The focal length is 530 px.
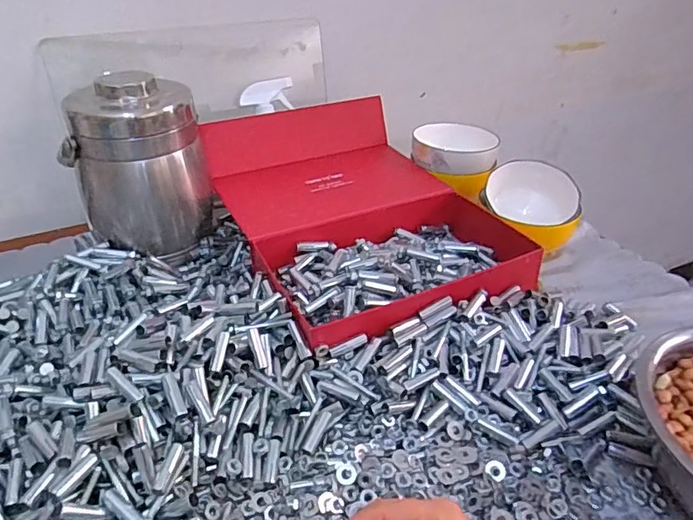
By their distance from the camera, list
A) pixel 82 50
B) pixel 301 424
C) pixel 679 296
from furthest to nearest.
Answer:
pixel 82 50 > pixel 679 296 > pixel 301 424

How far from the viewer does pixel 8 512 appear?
1.258 ft

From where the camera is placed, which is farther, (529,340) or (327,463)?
(529,340)

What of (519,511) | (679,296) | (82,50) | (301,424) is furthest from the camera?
(82,50)

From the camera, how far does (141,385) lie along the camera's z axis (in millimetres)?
455

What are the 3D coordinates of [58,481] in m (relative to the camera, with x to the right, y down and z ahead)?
(-0.215, 0.166, 0.395)

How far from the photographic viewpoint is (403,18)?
937mm

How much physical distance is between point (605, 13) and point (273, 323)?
1050mm

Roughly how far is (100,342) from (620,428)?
49.9 centimetres

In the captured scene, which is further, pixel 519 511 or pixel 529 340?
pixel 529 340

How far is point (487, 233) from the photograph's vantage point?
0.717 m

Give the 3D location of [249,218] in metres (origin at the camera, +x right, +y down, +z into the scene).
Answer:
(-0.122, -0.053, 0.665)

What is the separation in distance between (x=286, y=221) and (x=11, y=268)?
0.371m

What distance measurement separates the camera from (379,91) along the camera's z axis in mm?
961

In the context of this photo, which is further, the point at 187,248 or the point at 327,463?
the point at 187,248

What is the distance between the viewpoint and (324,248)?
2.189 feet

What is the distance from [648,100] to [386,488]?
5.794ft

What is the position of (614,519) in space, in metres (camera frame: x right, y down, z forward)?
(0.214, 0.208, 0.424)

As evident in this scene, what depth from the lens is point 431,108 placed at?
1030 mm

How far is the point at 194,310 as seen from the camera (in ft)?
1.697

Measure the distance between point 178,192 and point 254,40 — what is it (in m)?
0.288

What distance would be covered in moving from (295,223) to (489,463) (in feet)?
1.171

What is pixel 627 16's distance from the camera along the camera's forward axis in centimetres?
117.2
